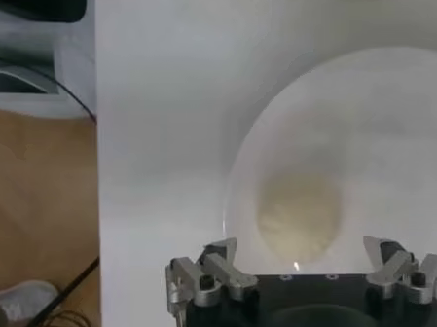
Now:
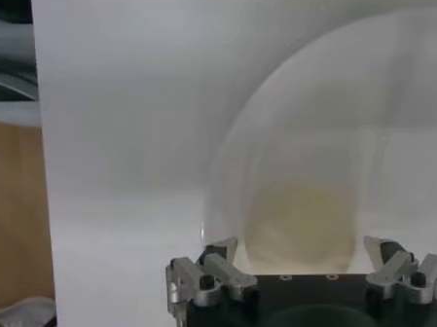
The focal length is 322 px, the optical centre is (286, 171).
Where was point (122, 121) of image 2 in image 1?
[162, 119]
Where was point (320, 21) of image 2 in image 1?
[317, 50]
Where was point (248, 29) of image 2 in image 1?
[263, 54]
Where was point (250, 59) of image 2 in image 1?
[263, 76]
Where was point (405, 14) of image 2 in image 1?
[380, 49]
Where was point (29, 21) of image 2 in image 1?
[47, 20]
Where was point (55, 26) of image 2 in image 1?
[115, 44]
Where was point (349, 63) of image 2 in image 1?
[338, 84]
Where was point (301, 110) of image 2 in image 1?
[300, 116]
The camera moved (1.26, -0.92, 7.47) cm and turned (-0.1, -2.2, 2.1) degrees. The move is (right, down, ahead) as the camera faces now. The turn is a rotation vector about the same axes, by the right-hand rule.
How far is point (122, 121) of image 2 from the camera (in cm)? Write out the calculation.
Match in image 1: (162, 119)
Lens distortion: small
Corrected for the turn = (162, 119) rotated by (0.1, 2.2, -2.1) degrees = (174, 123)
Shift in x = 174 - 122 = 52 px
Pixels from centre = 174 - 286 = -112 px
Depth = (focal length × move right - pixels from centre × move ahead) / shift = (322 × 1.26 - (-112) × 7.47) / 52 = (405.72 - (-836.64)) / 52 = 1242.36 / 52 = 23.9 cm
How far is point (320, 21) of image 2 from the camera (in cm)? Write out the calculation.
Match in image 1: (317, 50)
Lens distortion: small
Corrected for the turn = (317, 50) rotated by (0.1, 2.2, -2.1) degrees = (325, 48)
Shift in y = 48 - 21 = 27 px
Pixels from centre = 48 - 171 = -123 px
Depth = (focal length × move down - pixels from centre × move ahead) / shift = (322 × (-0.92) - (-123) × 7.47) / 27 = (-296.24 - (-918.81)) / 27 = 622.57 / 27 = 23.1 cm
